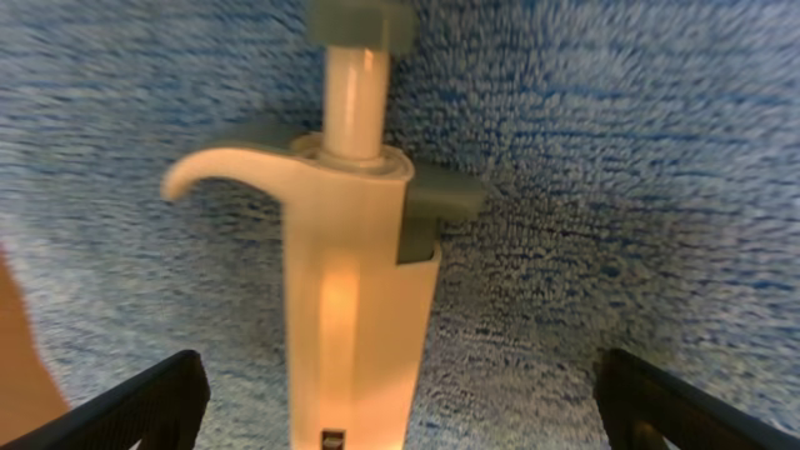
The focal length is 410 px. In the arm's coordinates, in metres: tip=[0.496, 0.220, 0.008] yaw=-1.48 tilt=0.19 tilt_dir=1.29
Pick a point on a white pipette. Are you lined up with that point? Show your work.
White pipette: pixel (356, 314)
Spot straight below the gripper: (392, 376)
Gap right in the picture: about -0.004 m
Gap up in the picture: about 0.026 m
Picture right, in the arm's axes = (cos(yaw), sin(yaw)) = (cos(-1.48), sin(-1.48)) = (0.091, -0.996)
Picture up, in the arm's axes = (-sin(yaw), cos(yaw)) = (0.996, 0.091)
Move = gap right * picture right + gap up * picture up = -0.004 * (0.091, -0.996) + 0.026 * (0.996, 0.091) = (0.026, 0.006) m
New position = tip + move = (0.496, 0.220) + (0.026, 0.006) = (0.522, 0.226) m
Length of the move = sqrt(0.026^2 + 0.006^2) = 0.027 m
Lined up (within 0.02 m)? 0.027 >= 0.02, so no
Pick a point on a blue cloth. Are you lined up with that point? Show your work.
Blue cloth: pixel (625, 188)
Spot straight below the gripper: (392, 376)
Gap right in the picture: about 0.045 m
Gap up in the picture: about 0.045 m
Picture right, in the arm's axes = (cos(yaw), sin(yaw)) = (cos(-1.48), sin(-1.48)) = (0.091, -0.996)
Picture up, in the arm's axes = (-sin(yaw), cos(yaw)) = (0.996, 0.091)
Move = gap right * picture right + gap up * picture up = 0.045 * (0.091, -0.996) + 0.045 * (0.996, 0.091) = (0.049, -0.041) m
New position = tip + move = (0.496, 0.220) + (0.049, -0.041) = (0.545, 0.179) m
Length of the move = sqrt(0.049^2 + (-0.041)^2) = 0.064 m
Lined up (within 0.02 m)? 0.064 >= 0.02, so no
